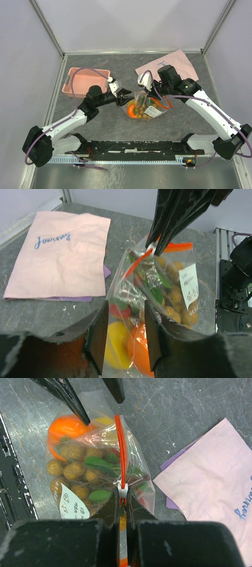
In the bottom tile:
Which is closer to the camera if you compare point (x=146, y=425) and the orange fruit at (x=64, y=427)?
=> The orange fruit at (x=64, y=427)
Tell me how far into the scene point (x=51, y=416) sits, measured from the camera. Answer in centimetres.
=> Approx. 34.1cm
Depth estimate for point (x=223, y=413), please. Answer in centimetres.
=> Approx. 41.8cm
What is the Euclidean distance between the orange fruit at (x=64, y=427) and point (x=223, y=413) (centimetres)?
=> Approx. 42.2cm
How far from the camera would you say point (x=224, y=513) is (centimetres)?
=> Approx. 42.5cm
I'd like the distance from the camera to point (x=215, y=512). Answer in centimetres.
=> Approx. 42.3cm
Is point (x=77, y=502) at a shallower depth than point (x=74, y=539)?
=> No
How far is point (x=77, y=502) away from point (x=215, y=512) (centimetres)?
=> Approx. 39.3cm
